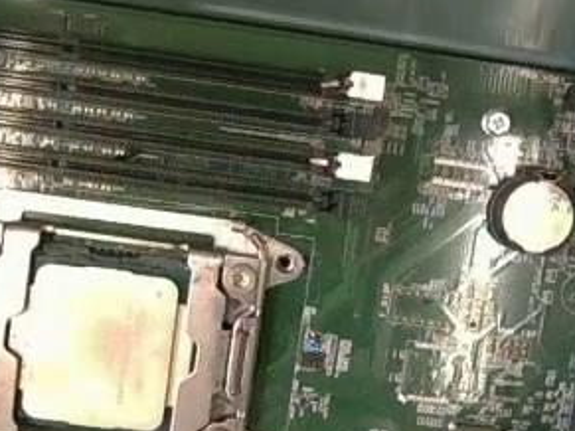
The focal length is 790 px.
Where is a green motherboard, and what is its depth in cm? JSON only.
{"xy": [457, 323], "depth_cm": 22.5}
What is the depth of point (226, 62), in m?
0.214
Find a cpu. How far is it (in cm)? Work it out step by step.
Position in the image: (95, 346)
Edge pixels: (6, 334), (173, 359)
Size in the image = sqrt((173 - 6)^2 + (359 - 334)^2) = 169 px
Actual size: about 4.6 cm
Distance = focal length * actual size / size in the image = 790 * 4.6 / 169 = 21.5 cm
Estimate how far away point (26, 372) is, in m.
0.214
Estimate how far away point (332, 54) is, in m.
0.215
